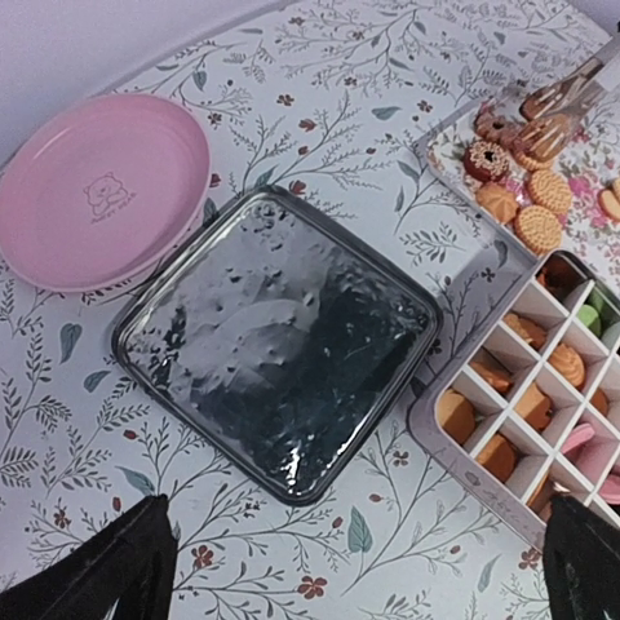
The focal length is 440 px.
To aim the arm at the pink plate at (105,187), jog it 21.6 cm left and 3.7 cm up.
The gripper's remaining advance to be level with the pink plate at (105,187) is 27.1 cm.
